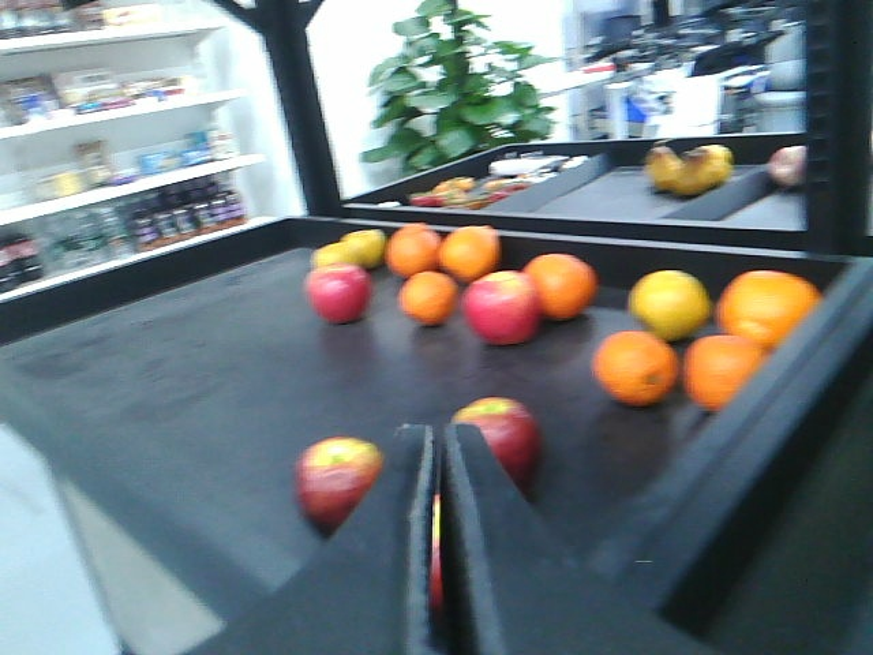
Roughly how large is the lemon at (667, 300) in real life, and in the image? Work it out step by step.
Real span ≈ 8.5 cm
Opposite edges: (644, 276), (697, 330)
Span in pixels = √((697 − 644)² + (330 − 276)²) = 76 px
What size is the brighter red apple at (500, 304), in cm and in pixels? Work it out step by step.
Real span ≈ 9.4 cm
Opposite edges: (492, 272), (510, 344)
Span in pixels = √((510 − 492)² + (344 − 272)²) = 74 px
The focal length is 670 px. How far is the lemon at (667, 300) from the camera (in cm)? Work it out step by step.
Distance = focal length × real span ÷ span in pixels = 670 × 8.5 ÷ 76 = 74.9 cm
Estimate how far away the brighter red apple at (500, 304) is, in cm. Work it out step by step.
Distance = focal length × real span ÷ span in pixels = 670 × 9.4 ÷ 74 = 85.1 cm
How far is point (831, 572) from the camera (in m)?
0.437
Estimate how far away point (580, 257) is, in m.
1.033
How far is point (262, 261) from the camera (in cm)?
148.6
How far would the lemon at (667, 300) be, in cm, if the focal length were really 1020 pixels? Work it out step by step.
Distance = focal length × real span ÷ span in pixels = 1020 × 8.5 ÷ 76 = 114.1 cm
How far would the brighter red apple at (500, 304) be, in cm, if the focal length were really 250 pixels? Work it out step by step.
Distance = focal length × real span ÷ span in pixels = 250 × 9.4 ÷ 74 = 31.8 cm
